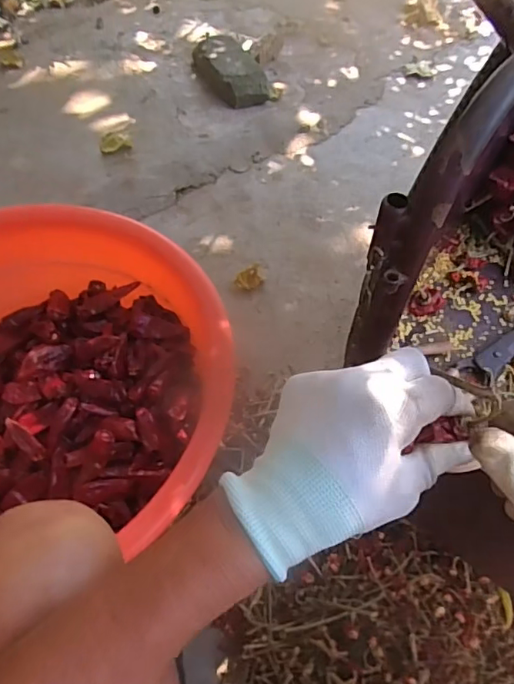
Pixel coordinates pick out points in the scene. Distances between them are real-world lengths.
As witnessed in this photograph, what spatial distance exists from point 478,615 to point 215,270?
0.707 meters

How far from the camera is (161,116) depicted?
118.1 cm

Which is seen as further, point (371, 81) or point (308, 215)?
point (371, 81)

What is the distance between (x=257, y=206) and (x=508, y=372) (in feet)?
2.506

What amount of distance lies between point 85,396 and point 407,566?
0.476m

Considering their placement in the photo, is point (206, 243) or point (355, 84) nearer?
point (206, 243)

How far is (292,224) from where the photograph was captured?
1082 millimetres

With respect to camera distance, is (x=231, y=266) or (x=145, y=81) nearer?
(x=231, y=266)

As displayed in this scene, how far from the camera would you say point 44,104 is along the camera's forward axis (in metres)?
1.195

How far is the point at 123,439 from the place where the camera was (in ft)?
2.241

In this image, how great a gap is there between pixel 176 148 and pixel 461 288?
0.842 metres

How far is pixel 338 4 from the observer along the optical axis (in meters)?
1.547

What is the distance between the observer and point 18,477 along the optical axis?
69.2 centimetres

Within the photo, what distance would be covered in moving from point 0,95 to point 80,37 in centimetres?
29.4

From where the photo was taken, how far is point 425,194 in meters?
0.306

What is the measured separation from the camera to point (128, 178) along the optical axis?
3.577 feet

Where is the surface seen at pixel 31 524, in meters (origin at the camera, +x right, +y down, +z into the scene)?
(-0.139, 0.113, 0.320)

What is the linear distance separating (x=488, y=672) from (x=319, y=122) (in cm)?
111.5

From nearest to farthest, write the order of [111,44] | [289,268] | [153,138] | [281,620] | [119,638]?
[119,638], [281,620], [289,268], [153,138], [111,44]

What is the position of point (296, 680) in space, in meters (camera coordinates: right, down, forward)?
(0.046, 0.396, 0.606)

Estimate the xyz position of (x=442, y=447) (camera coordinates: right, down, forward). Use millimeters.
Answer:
(101, 57, 282)

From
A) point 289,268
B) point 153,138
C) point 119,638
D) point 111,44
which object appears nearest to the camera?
point 119,638

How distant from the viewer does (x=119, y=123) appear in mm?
1152
